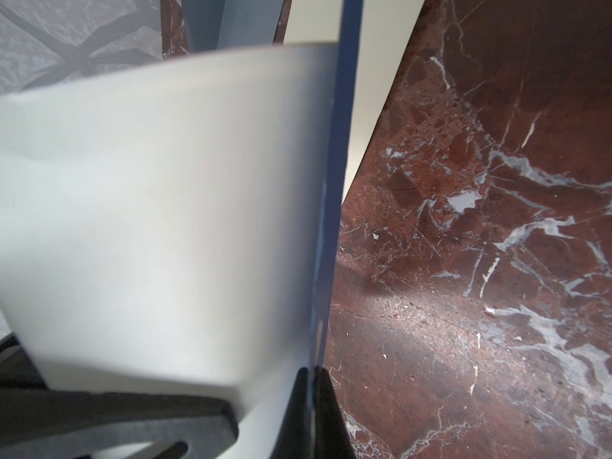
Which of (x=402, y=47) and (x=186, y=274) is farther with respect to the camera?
(x=402, y=47)

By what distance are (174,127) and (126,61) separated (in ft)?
1.967

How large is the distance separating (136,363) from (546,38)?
254 mm

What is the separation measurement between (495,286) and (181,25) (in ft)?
1.785

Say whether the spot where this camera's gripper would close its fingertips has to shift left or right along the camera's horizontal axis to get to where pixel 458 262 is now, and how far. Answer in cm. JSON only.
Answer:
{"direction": "right", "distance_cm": 11.8}

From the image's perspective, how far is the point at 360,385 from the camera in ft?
0.935

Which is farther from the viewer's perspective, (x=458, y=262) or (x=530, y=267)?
(x=458, y=262)

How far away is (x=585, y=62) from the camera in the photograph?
0.467 feet

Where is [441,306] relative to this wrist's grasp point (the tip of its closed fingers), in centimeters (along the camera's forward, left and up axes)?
(11.9, -11.2, -0.9)

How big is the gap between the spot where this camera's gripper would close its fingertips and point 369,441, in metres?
0.268

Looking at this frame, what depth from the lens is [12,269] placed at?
6.8cm

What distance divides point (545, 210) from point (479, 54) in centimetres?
10.6

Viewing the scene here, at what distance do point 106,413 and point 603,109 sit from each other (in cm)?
26.0

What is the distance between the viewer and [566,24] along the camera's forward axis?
14.5 centimetres

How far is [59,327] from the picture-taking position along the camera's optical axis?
0.248ft

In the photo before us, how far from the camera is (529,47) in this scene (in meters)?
0.157

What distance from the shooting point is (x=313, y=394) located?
78mm

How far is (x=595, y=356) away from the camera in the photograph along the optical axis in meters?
0.156

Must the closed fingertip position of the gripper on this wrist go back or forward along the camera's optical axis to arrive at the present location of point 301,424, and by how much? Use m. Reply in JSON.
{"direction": "back", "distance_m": 0.028}

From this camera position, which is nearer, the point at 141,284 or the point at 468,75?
the point at 141,284

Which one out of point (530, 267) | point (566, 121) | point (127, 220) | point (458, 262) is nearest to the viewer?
point (127, 220)

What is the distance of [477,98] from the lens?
0.178m

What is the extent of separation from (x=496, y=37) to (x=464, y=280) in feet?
0.517

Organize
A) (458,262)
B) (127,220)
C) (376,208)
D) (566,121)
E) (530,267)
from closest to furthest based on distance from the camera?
(127,220)
(566,121)
(530,267)
(458,262)
(376,208)

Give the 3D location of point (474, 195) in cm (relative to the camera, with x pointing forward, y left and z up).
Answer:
(18.7, -12.3, 2.3)

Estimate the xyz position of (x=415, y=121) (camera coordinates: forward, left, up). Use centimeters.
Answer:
(20.7, -8.9, 8.1)

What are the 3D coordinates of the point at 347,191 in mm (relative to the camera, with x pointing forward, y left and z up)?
(259, -41, 36)
